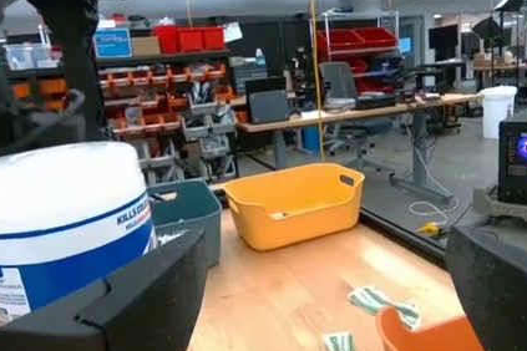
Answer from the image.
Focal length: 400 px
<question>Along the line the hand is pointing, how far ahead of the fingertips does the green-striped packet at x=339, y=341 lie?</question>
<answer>7.9 inches</answer>
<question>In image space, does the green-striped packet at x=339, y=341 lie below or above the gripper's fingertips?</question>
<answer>below</answer>
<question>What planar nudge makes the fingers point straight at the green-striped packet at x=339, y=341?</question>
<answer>1.5 inches right, 8.7 inches down</answer>
